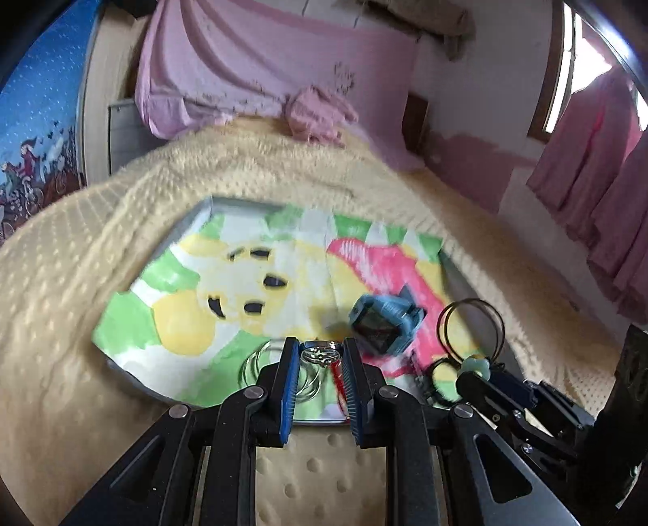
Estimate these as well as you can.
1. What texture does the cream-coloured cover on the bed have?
Raised bumpy dots
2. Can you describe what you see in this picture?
Your black gripper jaws are over a bed with a cream cover, where a tray lined with a colourful cartoon bear picture holds a blue watch, dark bands and thin metal rings, with pink cloth and curtains in the background.
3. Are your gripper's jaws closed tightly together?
No, there is a gap between the two jaws.
4. Estimate depth: the shallow grey tray at (211,204). Round it.
28 centimeters from the camera.
